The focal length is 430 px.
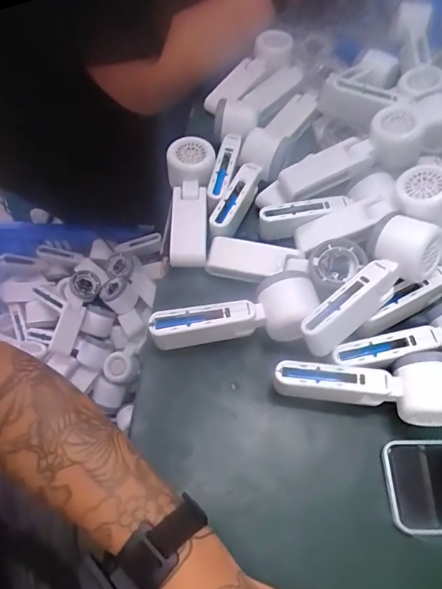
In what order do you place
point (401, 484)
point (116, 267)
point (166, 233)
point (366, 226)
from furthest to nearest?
point (116, 267), point (166, 233), point (366, 226), point (401, 484)

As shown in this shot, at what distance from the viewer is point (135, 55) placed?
1.512 feet

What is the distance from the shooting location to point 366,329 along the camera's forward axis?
41.3 centimetres

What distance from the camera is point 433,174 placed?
1.360 feet

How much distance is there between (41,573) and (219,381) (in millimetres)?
296

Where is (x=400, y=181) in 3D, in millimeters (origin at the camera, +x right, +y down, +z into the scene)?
(178, -112, 426)

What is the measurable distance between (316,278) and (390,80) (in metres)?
0.341

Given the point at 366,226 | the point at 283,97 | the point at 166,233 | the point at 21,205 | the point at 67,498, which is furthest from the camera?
the point at 21,205

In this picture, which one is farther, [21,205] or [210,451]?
[21,205]

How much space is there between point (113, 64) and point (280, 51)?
0.827 feet

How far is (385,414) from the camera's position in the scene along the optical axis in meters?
0.400

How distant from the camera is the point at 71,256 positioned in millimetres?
886

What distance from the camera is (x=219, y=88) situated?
562 millimetres

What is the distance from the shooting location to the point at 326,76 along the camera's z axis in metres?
0.536

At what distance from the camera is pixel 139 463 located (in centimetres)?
32.5

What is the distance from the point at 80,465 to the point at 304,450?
0.630 ft

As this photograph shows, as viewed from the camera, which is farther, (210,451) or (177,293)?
(177,293)

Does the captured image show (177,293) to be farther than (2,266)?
No

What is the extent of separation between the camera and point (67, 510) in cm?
31.4

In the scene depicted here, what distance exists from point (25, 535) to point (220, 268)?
0.355 m

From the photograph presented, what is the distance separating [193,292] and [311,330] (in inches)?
5.56

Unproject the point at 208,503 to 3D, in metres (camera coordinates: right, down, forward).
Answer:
(-0.011, 0.176, 0.364)

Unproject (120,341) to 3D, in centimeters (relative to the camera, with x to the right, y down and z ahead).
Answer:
(-18.8, 8.8, 80.5)
